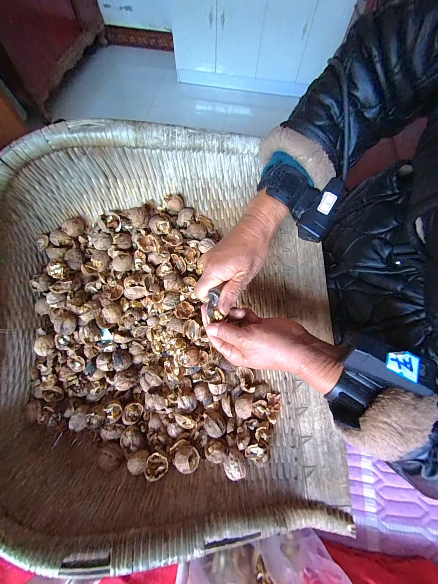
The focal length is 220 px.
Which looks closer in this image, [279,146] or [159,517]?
[279,146]

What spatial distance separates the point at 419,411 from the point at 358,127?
0.288 m

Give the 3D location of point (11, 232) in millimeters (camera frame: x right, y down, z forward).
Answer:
(-342, -99, 365)

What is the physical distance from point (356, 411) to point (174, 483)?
0.882 ft

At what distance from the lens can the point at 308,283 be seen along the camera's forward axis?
12.63 inches

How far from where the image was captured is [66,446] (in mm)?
366

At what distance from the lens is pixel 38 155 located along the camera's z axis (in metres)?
0.315

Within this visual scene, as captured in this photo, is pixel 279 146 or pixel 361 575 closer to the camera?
pixel 279 146

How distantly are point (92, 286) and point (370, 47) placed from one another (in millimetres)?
478

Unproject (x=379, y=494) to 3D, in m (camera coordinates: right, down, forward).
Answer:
(0.268, 0.340, 0.369)

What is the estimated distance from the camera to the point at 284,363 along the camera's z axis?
0.765 ft

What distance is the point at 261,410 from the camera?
12.66 inches

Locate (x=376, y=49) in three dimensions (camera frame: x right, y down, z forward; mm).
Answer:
(152, -234, 212)

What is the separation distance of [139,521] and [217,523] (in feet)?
0.320

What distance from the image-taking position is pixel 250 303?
35.7 cm

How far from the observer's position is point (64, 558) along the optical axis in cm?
24.4

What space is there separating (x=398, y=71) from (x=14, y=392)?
0.644 m

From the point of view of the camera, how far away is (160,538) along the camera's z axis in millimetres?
261

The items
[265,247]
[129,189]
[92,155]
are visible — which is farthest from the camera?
[129,189]

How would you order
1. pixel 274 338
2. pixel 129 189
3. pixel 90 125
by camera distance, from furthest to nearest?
pixel 129 189 → pixel 90 125 → pixel 274 338

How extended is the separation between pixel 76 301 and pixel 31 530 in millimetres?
292

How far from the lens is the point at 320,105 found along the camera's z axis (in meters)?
0.235
